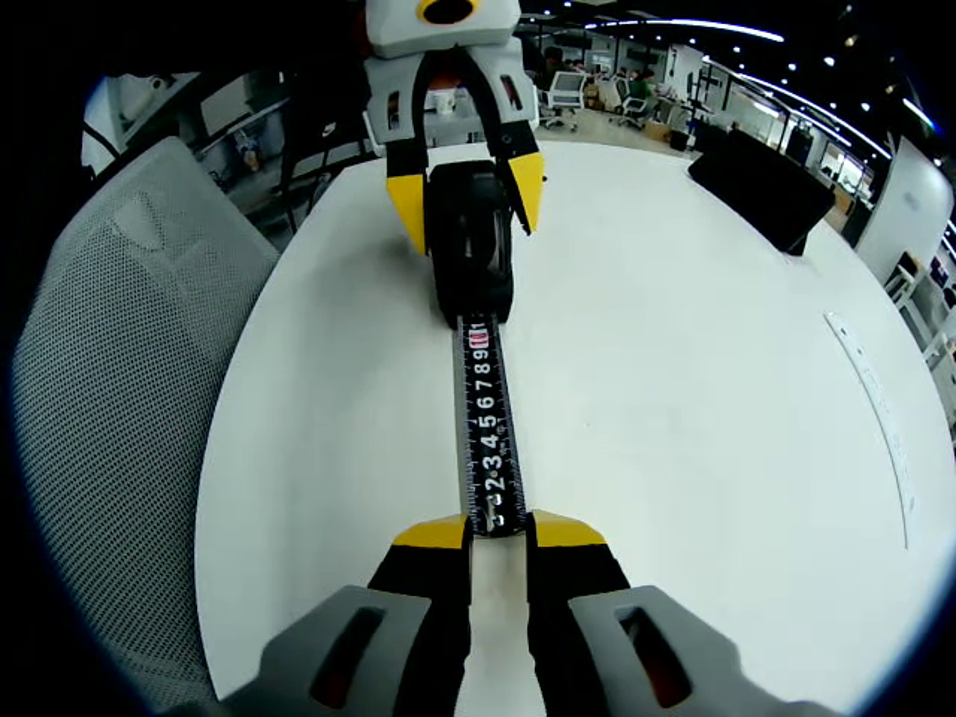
**Question:** For my lab report, what is the width of the drawn-out black numbered blade at 493,474? No need to be exact.
**Answer:** It's about 21mm across.

**Question:** Looking at this photo, what's the depth of the drawn-out black numbered blade at 493,474? No need to be exact.
**Answer:** 133mm, roughly.

